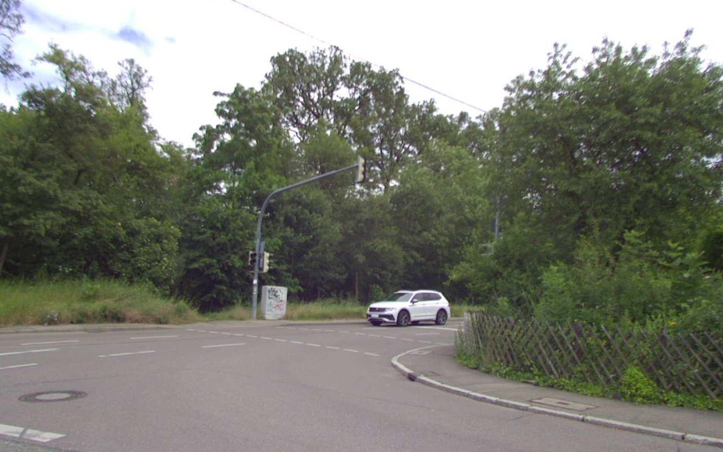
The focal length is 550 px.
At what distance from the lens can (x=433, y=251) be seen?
41.3m

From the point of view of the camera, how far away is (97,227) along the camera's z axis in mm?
23001

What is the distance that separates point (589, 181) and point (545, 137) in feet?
4.80

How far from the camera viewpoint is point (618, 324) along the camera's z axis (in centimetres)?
952

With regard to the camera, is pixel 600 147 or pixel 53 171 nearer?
pixel 600 147

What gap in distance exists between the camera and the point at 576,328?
9.24m

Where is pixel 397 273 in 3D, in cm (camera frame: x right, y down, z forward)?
(243, 319, 3797)

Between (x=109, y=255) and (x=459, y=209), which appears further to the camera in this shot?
(x=459, y=209)

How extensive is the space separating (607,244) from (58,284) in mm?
19681

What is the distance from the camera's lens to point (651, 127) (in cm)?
1214

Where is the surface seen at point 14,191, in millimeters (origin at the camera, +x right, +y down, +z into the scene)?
(-15025, -1461, 23200)

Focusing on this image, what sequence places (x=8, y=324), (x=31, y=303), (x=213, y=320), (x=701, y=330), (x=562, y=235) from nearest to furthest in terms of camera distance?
(x=701, y=330) < (x=562, y=235) < (x=8, y=324) < (x=31, y=303) < (x=213, y=320)

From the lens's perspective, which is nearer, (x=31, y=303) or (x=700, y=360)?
(x=700, y=360)

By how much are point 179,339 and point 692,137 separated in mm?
13668

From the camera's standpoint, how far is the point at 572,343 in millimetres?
9255

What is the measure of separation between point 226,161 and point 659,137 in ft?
78.6

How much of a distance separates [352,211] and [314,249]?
18.3 ft

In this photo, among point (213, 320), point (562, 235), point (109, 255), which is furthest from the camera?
point (213, 320)

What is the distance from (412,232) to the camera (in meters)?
41.8

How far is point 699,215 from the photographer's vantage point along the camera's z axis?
1329 centimetres

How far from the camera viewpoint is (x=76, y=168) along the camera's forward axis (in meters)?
21.4

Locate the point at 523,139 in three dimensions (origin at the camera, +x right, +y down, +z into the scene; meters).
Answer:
(3.71, -1.92, 13.30)

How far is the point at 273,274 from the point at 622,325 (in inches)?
903
